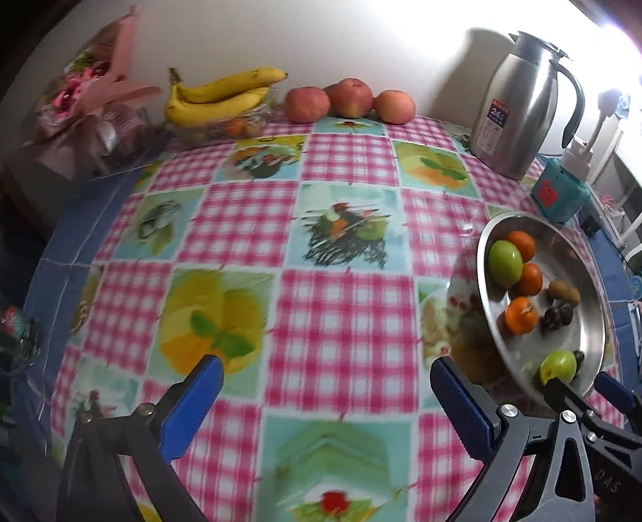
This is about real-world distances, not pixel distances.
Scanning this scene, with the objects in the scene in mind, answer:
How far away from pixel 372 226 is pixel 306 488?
25.4cm

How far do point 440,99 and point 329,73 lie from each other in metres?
0.225

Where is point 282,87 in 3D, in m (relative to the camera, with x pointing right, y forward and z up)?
(-0.077, 0.403, 0.348)

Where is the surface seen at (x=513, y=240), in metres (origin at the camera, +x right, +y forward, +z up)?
(0.217, 0.220, 0.029)

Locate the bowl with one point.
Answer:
[493,321]

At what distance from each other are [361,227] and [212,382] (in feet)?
0.690

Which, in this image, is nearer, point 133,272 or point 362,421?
point 362,421

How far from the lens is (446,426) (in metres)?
0.151

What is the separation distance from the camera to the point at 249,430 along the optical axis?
15.5 centimetres

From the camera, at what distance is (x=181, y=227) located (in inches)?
10.62

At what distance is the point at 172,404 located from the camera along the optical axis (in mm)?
62

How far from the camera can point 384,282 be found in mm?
224

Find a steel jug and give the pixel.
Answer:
(519, 103)

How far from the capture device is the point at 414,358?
0.609ft

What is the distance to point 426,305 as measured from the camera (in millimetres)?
211

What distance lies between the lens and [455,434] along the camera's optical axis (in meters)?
0.145

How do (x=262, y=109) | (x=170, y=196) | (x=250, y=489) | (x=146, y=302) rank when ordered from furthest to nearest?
1. (x=262, y=109)
2. (x=170, y=196)
3. (x=146, y=302)
4. (x=250, y=489)

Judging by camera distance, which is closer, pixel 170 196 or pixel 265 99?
pixel 170 196

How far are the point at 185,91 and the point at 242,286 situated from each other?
1.261 ft
